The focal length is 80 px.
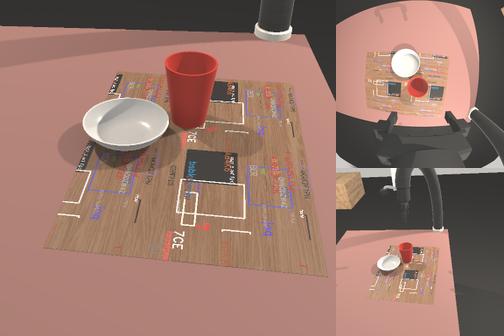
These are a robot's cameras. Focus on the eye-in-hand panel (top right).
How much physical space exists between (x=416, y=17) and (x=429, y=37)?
0.156 meters

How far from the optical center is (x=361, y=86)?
17.82 inches

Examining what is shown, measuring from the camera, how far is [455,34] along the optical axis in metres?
0.409

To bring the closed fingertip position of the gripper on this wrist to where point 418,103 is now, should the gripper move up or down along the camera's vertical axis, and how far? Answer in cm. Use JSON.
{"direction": "down", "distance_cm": 5.1}

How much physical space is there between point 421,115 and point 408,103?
111 mm

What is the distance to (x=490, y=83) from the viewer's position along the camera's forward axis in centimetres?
110.6

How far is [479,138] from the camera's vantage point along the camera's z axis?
1.312 m

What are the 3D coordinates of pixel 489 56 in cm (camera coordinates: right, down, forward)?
(121.3, -46.4, 103.2)

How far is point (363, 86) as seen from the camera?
45.3cm

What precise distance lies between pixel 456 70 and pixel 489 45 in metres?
1.318

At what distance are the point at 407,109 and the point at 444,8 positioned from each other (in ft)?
2.319

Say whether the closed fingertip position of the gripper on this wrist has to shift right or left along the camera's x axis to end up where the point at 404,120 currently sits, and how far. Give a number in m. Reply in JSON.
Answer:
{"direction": "left", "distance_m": 0.104}

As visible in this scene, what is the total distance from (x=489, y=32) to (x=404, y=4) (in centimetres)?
156.1

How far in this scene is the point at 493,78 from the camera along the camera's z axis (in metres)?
1.092

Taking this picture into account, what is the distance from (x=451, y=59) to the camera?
43.3 centimetres

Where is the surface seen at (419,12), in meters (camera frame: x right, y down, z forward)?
(0.000, -0.446, 0.382)

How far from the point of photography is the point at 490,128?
253 mm

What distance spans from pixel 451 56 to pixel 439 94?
22.5cm

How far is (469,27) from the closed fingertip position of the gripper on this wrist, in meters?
0.599

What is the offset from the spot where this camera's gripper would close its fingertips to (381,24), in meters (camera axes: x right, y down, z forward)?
(-0.240, -0.441, 0.231)

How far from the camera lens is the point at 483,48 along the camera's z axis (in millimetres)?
1013

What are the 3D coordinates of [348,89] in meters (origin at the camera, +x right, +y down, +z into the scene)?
(-0.532, 0.038, 0.454)
